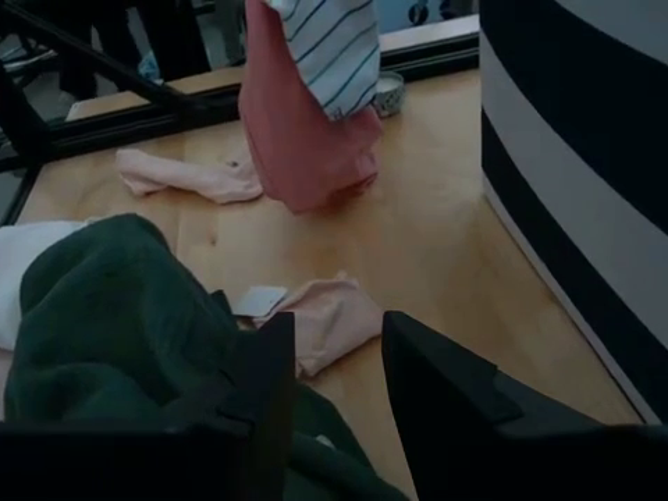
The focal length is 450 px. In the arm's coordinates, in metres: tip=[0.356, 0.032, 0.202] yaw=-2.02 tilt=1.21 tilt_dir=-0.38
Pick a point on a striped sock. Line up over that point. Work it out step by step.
Striped sock: pixel (327, 48)
Spot straight below the gripper: (361, 476)
Error right in the picture ≈ 0.008 m (as if seen from straight overhead; perspective puts the point's pixel left of the landing spot)
Error up in the picture ≈ 0.273 m
Picture right, in the arm's axes = (cos(yaw), sin(yaw)) = (cos(-2.02), sin(-2.02)) = (-0.434, -0.901)
Picture up, in the arm's axes = (-sin(yaw), cos(yaw)) = (0.901, -0.434)
Move = error right · picture right + error up · picture up = 0.008 · (-0.434, -0.901) + 0.273 · (0.901, -0.434) = (0.243, -0.126) m
New position = tip + move = (0.356, 0.032) + (0.243, -0.126) = (0.599, -0.094) m
Length of the move = √(0.243² + (-0.126)²) = 0.274 m
Lined up before the move (within 0.02 m)? 0.274 ≥ 0.02, so no
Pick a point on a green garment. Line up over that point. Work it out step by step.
Green garment: pixel (112, 334)
Spot straight below the gripper: (361, 476)
Error right in the picture ≈ -0.131 m
Error up in the picture ≈ 0.087 m
Picture right, in the arm's axes = (cos(yaw), sin(yaw)) = (cos(-2.02), sin(-2.02)) = (-0.434, -0.901)
Picture up, in the arm's axes = (-sin(yaw), cos(yaw)) = (0.901, -0.434)
Move = error right · picture right + error up · picture up = -0.131 · (-0.434, -0.901) + 0.087 · (0.901, -0.434) = (0.135, 0.080) m
New position = tip + move = (0.356, 0.032) + (0.135, 0.080) = (0.491, 0.112) m
Length of the move = √(0.135² + 0.080²) = 0.157 m
Lined up before the move (within 0.02 m)? 0.157 ≥ 0.02, so no
